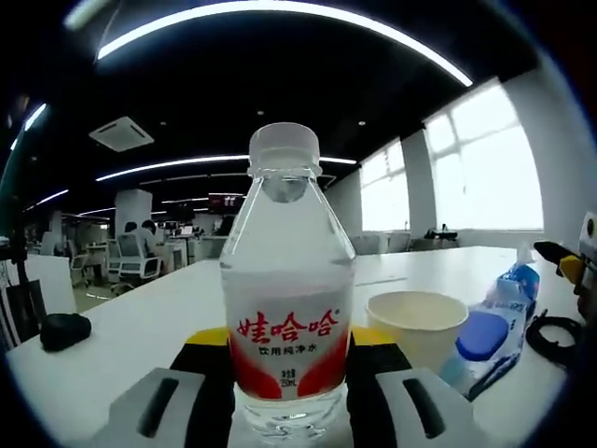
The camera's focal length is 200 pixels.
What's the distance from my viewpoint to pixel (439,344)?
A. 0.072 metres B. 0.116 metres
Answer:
A.
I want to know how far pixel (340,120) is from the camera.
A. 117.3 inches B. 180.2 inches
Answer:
A.
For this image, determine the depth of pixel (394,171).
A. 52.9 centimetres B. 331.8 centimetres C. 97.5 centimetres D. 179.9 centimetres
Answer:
B.
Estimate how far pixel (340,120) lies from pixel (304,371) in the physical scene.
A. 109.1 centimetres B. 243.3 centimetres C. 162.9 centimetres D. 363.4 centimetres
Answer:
D.
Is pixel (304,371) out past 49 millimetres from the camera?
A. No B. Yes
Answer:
B.
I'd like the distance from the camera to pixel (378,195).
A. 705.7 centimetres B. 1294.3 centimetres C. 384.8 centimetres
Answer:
C.
